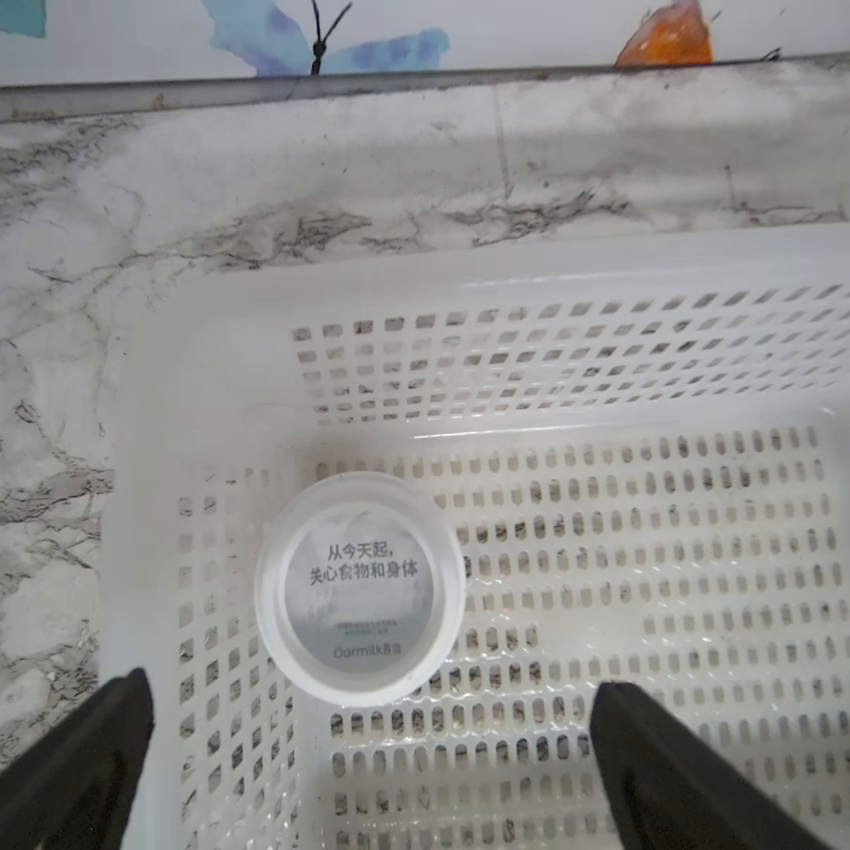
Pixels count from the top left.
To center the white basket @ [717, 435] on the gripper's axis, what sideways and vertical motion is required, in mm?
177 right; 21 down
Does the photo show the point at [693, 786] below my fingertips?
yes
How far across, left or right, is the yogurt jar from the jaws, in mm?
3 left
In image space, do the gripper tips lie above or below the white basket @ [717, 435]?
below
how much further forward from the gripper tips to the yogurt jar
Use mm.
53
